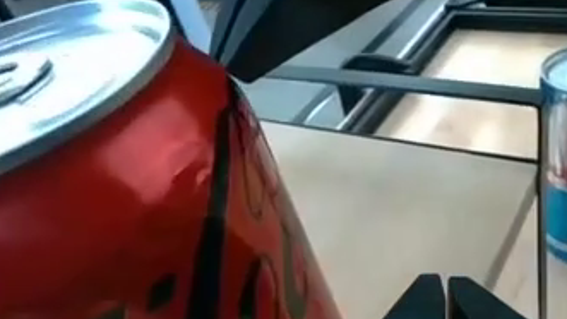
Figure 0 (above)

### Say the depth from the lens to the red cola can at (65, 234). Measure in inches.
3.8 in.

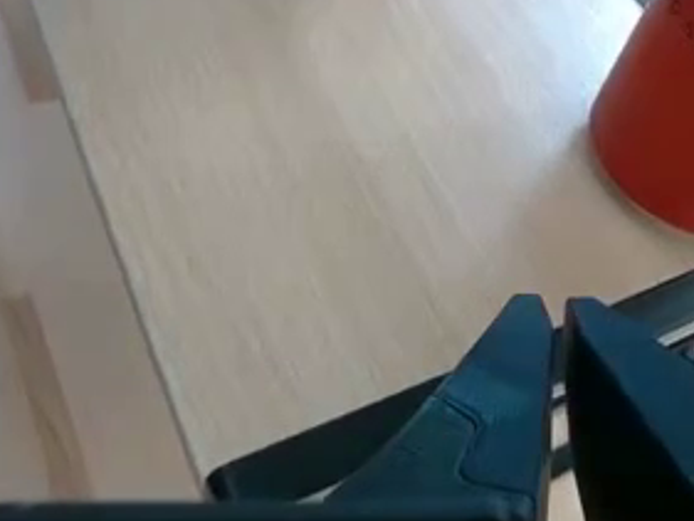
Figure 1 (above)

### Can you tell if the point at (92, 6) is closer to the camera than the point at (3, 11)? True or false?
True.

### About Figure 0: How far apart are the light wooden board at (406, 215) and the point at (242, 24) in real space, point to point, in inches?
4.0 in.

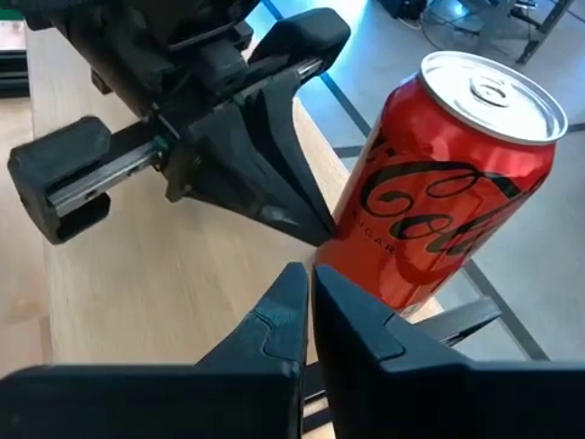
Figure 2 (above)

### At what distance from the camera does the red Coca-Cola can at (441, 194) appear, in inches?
5.5 in.

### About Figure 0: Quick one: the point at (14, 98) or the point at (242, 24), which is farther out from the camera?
The point at (242, 24).

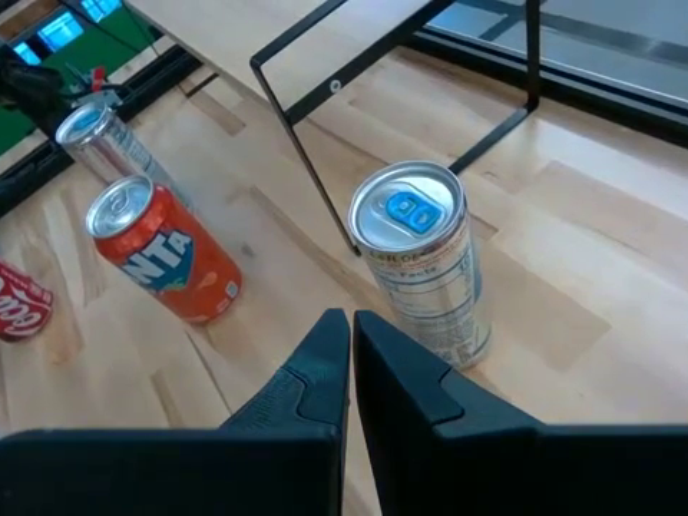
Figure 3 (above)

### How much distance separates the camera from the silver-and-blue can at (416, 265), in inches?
7.9 in.

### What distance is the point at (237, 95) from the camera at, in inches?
23.0 in.

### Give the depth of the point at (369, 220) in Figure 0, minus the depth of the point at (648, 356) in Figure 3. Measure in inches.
-1.9 in.

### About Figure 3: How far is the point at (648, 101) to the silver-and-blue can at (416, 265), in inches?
10.4 in.

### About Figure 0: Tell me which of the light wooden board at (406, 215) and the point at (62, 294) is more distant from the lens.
The light wooden board at (406, 215).

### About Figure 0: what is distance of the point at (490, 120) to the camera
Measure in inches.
18.9 in.

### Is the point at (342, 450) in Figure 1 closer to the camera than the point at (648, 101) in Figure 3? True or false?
True.

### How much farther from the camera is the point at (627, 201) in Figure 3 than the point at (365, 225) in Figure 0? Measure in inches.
4.2 in.

